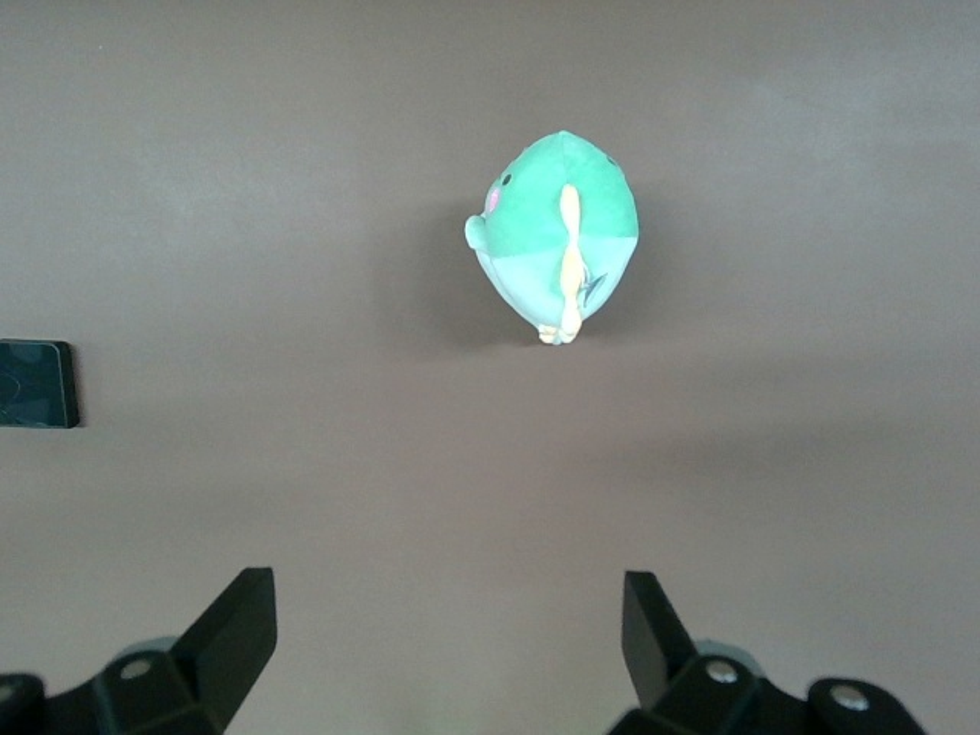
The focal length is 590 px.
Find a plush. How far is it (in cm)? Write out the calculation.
Location: (559, 233)
Endpoints: (495, 182), (618, 284)
Size in the image = √((618 − 495)² + (284 − 182)²) = 160 px
True size ≈ 10.6 cm
Depth = focal length × true size / size in the image = 590 × 10.6 / 160 = 39.1 cm
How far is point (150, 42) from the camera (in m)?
0.51
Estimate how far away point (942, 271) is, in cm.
54.7
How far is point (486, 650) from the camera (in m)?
0.62
